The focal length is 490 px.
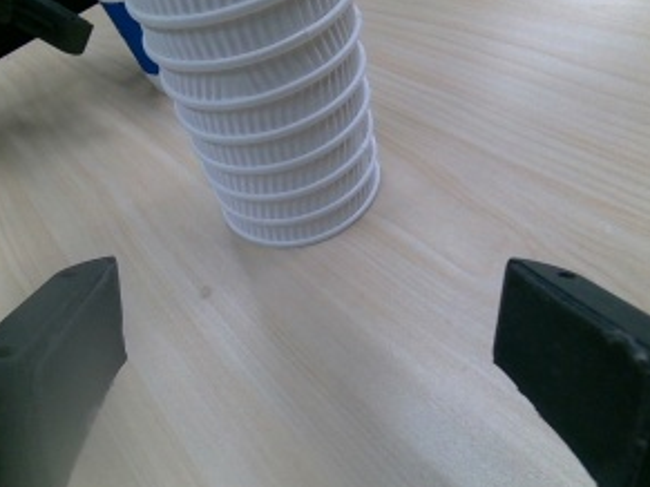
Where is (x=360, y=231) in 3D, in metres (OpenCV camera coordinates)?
(0.015, -0.005, 0.216)

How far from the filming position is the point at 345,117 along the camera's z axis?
18.3 centimetres

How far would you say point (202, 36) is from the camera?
5.65 inches

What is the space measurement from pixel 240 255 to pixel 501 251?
0.109 m

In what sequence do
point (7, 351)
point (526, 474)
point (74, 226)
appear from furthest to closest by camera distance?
1. point (74, 226)
2. point (526, 474)
3. point (7, 351)

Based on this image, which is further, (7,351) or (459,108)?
(459,108)

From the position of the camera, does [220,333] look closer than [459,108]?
Yes

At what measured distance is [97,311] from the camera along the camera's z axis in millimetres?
81

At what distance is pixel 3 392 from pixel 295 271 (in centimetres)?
15.2

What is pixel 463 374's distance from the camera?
16.8 centimetres

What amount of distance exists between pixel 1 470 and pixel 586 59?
298mm

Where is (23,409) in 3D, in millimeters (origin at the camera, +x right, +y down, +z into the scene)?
(-40, 22, 59)

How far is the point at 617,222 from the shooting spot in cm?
19.8

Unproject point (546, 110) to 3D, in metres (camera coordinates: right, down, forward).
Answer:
(0.104, -0.063, 0.246)

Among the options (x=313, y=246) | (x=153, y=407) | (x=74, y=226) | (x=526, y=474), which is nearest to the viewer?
(x=526, y=474)

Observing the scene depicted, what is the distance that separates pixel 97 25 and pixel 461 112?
36.3cm

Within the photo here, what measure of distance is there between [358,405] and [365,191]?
9.2 cm

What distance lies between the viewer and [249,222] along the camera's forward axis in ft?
0.685

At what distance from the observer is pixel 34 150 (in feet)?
1.035

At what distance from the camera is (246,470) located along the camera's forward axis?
0.157 meters

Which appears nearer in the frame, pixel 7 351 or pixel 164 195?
pixel 7 351

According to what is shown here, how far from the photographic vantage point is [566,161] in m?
0.223
